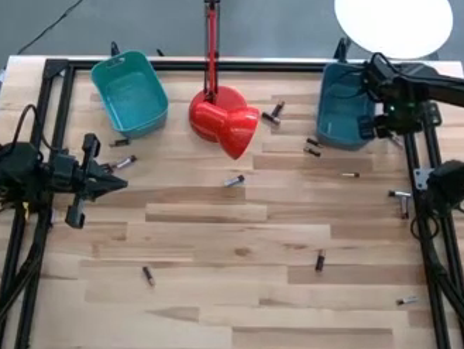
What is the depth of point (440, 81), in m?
0.809
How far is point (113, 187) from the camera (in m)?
0.864
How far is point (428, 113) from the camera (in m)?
1.006
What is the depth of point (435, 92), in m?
0.813
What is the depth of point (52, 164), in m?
0.860
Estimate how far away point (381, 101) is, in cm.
102.5
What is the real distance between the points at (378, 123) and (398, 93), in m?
0.175
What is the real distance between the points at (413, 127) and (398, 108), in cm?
15.0
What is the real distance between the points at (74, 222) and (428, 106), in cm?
79.0
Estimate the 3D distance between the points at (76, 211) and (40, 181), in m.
0.099
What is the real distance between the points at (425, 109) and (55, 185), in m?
0.802
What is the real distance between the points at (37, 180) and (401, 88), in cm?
72.0
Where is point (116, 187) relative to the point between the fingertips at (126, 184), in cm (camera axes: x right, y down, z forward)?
-1.7, 0.5, -0.8
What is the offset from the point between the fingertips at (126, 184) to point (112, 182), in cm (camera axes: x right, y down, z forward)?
-2.5, -0.4, -0.9
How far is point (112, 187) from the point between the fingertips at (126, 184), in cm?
2.7
